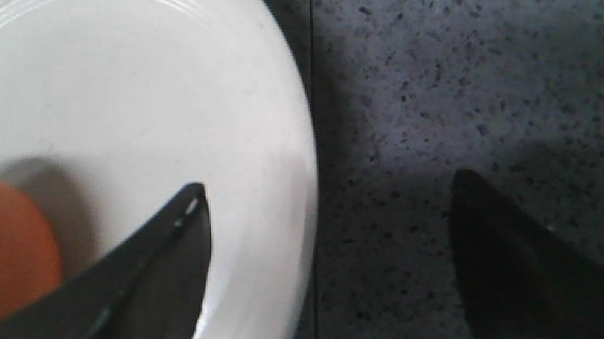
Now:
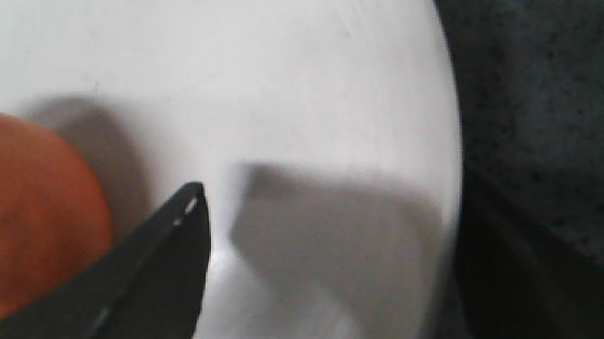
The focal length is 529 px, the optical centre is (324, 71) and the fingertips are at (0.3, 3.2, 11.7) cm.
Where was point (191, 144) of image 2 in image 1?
[127, 190]
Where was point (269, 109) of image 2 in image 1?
[190, 155]
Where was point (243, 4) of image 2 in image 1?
[169, 74]
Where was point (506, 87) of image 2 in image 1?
[372, 125]
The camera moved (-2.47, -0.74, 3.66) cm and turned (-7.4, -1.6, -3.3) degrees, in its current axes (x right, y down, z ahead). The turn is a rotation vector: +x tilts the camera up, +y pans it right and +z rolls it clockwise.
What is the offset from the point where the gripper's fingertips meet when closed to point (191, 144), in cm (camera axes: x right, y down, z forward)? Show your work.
Same point in image 1: (127, 190)
Lens distortion: small
With the camera's turn undone = (127, 190) rotated by (7.4, 1.6, 3.3) degrees = (143, 108)
Parallax in x = 143 − 191 = -48 px
Pixels from centre = 143 − 324 = -181 px
Depth = (focal length × move right − pixels from centre × move ahead) / parallax = (529 × (-2.47) − (-181) × 3.66) / (-48) = (-1306.63 − (-662.46)) / (-48) = -644.17 / (-48) = 13.4 cm
Right of the camera = (x − centre x) × depth / focal length = (191 − 324) × 13.4 / 529 = -3.4 cm
Down from the camera = (y − centre y) × depth / focal length = (144 − 71) × 13.4 / 529 = 1.8 cm
From the fingertips = (right, down, depth) − fingertips = (-3.4, 1.8, 13.4) − (0.3, 3.2, 11.7) = (-3.7, -1.4, 1.7) cm
Between the fingers? no
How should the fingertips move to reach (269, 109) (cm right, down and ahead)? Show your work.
Same point in image 1: (190, 155)
Lens distortion: small
With the camera's turn undone = (190, 155) rotated by (7.4, 1.6, 3.3) degrees = (204, 78)
Parallax in x = 204 − 269 = -65 px
Pixels from centre = 204 − 324 = -120 px
Depth = (focal length × move right − pixels from centre × move ahead) / parallax = (529 × (-2.47) − (-120) × 3.66) / (-65) = (-1306.63 − (-439.2)) / (-65) = -867.43 / (-65) = 13.3 cm
Right of the camera = (x − centre x) × depth / focal length = (269 − 324) × 13.3 / 529 = -1.4 cm
Down from the camera = (y − centre y) × depth / focal length = (109 − 71) × 13.3 / 529 = 1.0 cm
From the fingertips = (right, down, depth) − fingertips = (-1.4, 1.0, 13.3) − (0.3, 3.2, 11.7) = (-1.7, -2.2, 1.6) cm
Between the fingers? no
